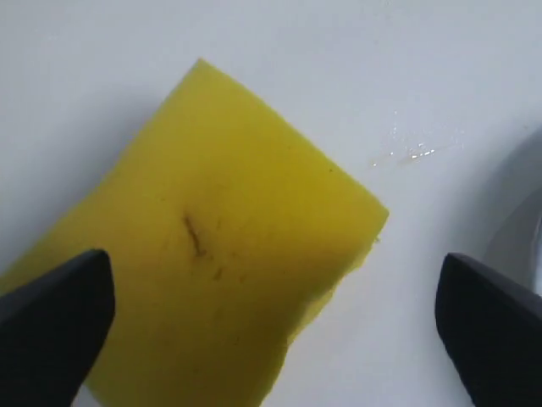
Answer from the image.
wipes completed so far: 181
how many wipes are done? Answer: 181 wipes
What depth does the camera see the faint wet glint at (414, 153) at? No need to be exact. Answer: 231 mm
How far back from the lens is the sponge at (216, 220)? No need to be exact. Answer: 144 mm
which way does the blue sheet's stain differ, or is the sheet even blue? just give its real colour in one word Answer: Yellow
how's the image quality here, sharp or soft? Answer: Soft and slightly blurry
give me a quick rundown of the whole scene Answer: A yellow, sponge- or cloth-like piece with a few dark marks lies on a pale surface. Two dark gripper fingers come in at the left and right edges. There's a small shiny wet-looking patch on the surface, and part of a greyish curved object at the right edge.
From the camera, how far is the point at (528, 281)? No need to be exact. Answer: 183 mm
